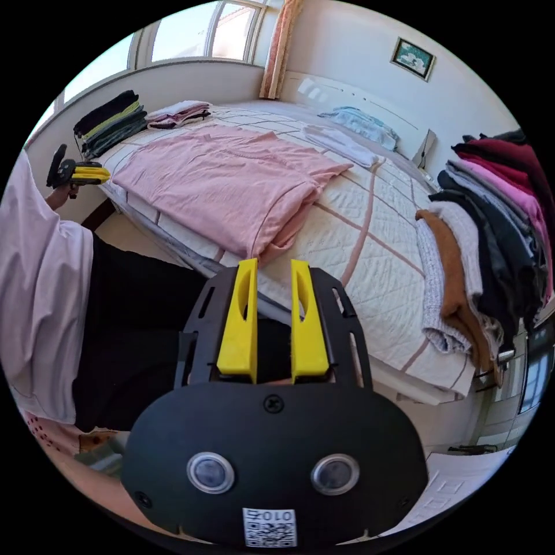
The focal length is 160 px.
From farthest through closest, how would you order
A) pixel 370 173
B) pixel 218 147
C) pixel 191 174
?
pixel 370 173, pixel 218 147, pixel 191 174

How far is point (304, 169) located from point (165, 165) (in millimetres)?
294

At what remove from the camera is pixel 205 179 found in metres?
0.224

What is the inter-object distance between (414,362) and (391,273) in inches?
5.80

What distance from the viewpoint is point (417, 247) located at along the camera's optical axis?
25.8 centimetres

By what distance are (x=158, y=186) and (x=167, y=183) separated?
24 mm

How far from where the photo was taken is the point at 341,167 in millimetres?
311

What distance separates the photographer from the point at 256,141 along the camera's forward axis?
321 mm

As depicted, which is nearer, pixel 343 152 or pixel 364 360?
pixel 364 360

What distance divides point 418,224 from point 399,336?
0.284 metres

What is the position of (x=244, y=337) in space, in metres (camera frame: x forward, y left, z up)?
(0.070, 0.015, -0.024)

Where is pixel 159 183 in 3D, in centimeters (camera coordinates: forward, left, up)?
(22.4, 22.7, 19.0)

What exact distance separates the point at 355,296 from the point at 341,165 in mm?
333

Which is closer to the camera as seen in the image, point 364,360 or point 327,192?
point 364,360

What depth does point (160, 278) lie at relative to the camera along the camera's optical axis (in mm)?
242

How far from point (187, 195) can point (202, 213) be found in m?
0.054

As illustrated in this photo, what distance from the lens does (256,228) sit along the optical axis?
0.196 metres

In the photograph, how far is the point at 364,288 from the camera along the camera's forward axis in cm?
18.9

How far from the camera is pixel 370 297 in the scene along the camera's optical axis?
0.186 meters

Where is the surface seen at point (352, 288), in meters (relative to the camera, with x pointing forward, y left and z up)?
(0.189, -0.093, -0.006)

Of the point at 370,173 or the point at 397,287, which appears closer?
the point at 397,287

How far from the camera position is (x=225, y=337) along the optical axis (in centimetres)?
6.9

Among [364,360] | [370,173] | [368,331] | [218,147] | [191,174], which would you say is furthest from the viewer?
[370,173]
